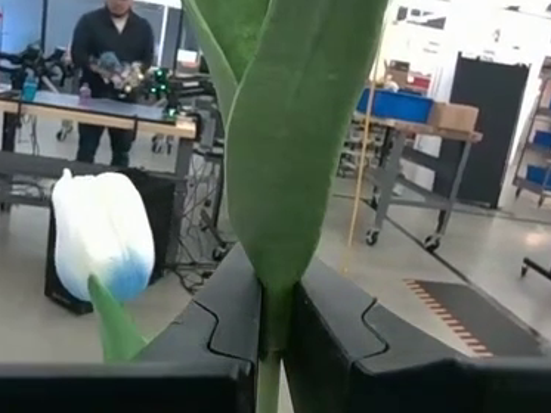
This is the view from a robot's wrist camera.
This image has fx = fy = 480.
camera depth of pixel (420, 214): 189.7 inches
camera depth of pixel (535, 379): 1.5 inches
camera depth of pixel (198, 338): 2.5 inches
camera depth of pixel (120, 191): 6.5 inches
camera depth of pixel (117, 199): 6.4 inches
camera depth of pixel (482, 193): 212.5 inches
